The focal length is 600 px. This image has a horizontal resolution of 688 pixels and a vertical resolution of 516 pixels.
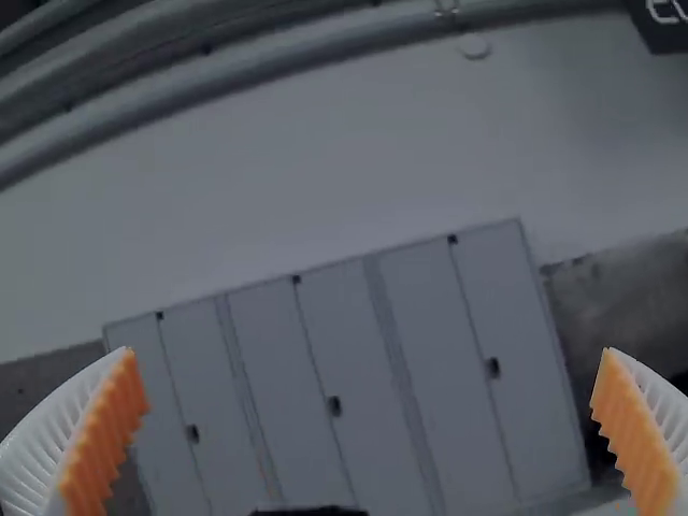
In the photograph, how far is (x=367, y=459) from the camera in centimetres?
348.4

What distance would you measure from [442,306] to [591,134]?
1.746 meters

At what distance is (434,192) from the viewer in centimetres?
397.6

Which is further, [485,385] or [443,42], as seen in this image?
[443,42]

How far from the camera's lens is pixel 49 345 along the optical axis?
3959 mm

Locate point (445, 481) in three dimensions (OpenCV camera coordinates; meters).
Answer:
(0.432, 1.302, 3.412)

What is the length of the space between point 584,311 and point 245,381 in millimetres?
2328

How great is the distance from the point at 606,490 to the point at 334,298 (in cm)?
209.6

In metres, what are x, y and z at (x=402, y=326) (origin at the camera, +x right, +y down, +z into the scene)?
(0.164, 0.345, 3.552)

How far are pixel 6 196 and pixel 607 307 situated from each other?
4.998m

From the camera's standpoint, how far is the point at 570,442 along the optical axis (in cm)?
333.8

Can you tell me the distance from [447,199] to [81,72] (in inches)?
124.54

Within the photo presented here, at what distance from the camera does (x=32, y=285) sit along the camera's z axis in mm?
4044

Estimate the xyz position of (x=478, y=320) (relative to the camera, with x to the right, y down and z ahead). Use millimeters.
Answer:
(620, 312, 3501)

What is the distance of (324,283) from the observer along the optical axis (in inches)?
143.26

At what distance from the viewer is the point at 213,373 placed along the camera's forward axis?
11.992 ft

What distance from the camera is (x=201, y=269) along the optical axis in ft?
13.051

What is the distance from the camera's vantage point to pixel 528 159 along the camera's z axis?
13.056ft

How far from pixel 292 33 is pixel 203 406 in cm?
279.1
